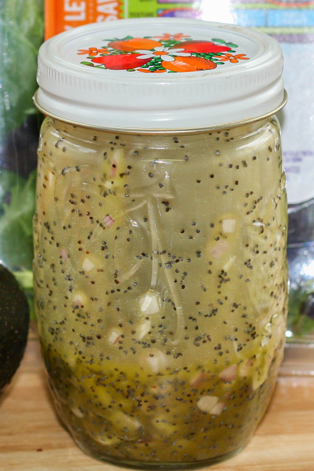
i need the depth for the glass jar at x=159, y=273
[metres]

About 0.25 m.

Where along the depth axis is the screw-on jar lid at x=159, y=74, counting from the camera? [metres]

About 0.25 m.

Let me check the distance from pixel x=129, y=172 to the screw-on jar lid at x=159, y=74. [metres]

About 0.03 m.

